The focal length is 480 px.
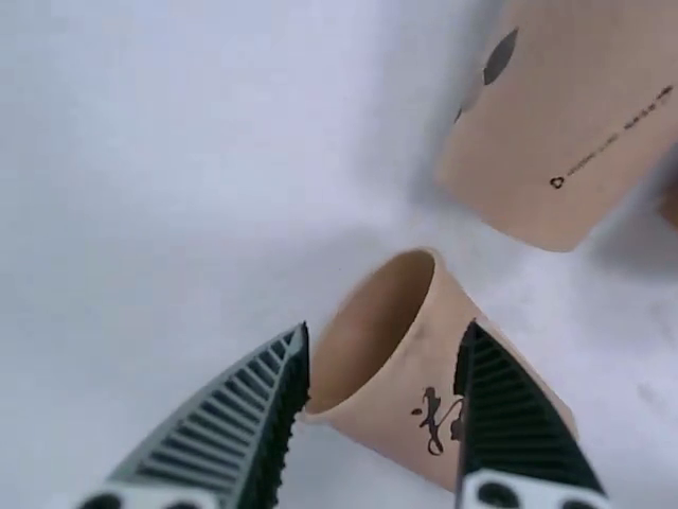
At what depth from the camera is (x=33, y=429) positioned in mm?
258

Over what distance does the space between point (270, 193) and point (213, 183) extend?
25mm

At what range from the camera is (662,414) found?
20.2 centimetres

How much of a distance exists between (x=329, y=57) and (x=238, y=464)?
0.15 m

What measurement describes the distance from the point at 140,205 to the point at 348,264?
0.307 ft

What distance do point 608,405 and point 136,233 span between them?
21.8 cm

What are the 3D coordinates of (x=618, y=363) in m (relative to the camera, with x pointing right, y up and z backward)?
(0.115, -0.044, -0.199)

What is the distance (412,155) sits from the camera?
0.605 ft

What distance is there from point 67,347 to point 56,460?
75 mm

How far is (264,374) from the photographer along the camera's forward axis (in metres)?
0.11

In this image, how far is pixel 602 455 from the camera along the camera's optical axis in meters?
0.21

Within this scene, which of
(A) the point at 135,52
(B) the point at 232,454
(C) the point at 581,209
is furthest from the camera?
(A) the point at 135,52

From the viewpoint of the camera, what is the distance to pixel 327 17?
174mm

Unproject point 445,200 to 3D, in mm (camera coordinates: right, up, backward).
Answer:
(42, 22, -188)

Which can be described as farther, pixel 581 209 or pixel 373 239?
pixel 373 239

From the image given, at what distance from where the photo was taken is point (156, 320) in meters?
0.23

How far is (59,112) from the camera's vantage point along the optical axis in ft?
0.66

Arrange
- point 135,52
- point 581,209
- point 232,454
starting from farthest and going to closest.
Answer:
point 135,52
point 581,209
point 232,454

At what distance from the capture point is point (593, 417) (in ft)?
0.68

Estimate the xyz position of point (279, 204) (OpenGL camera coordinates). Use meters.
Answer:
(-0.025, 0.022, -0.198)

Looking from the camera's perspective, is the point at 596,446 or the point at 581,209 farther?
the point at 596,446

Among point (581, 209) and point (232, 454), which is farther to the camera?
point (581, 209)

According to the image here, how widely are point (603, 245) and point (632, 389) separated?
0.07 meters
